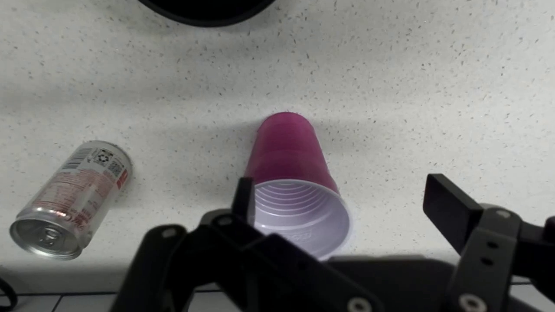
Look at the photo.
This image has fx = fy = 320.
**Question:** Not the length, the width: how wide is the silver can in mm? Tell me briefly.
**Answer:** The silver can has a width of 56 mm.

